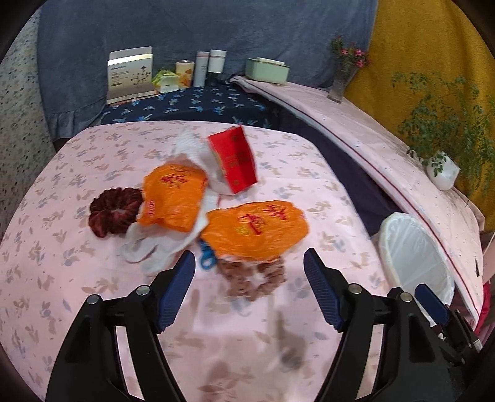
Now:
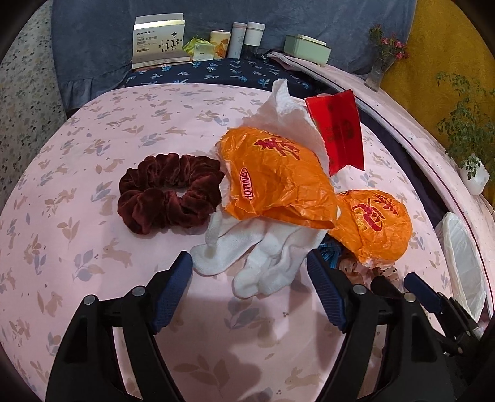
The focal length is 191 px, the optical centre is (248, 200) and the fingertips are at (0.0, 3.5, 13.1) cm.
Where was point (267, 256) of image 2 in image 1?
[165, 250]
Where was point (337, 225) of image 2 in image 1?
[206, 231]
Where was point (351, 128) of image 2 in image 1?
[245, 156]
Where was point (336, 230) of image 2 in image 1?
[205, 234]
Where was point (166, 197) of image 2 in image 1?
[113, 214]
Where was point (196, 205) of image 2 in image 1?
[127, 219]
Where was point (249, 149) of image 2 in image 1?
[156, 183]
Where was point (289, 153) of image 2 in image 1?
[175, 185]
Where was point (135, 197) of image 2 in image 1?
[97, 215]
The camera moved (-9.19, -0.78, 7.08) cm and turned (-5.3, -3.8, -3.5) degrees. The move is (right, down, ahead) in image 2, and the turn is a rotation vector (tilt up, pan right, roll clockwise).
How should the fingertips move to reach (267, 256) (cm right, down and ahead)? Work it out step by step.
Match in image 1: (165, 250)
Lens distortion: too large to triangulate
Depth by eye ≈ 12.4 cm
Right of the camera = (x - centre x) · depth / focal length = (267 - 248) · 12.4 / 191 = 1.2 cm
Down from the camera = (y - centre y) · depth / focal length = (256 - 200) · 12.4 / 191 = 3.6 cm
Offset = (right, down, depth) - fingertips = (1.2, 3.6, 12.4) - (0.0, 3.5, 13.1) = (1.2, 0.1, -0.7) cm
Between the fingers? yes
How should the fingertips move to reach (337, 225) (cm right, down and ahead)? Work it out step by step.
Match in image 1: (206, 231)
Lens distortion: too large to triangulate
Depth by eye ≈ 12.5 cm
Right of the camera ≈ 6.4 cm
Down from the camera ≈ 1.8 cm
Offset = (right, down, depth) - fingertips = (6.4, 1.8, 12.5) - (0.0, 3.5, 13.1) = (6.4, -1.7, -0.6) cm
Between the fingers? no
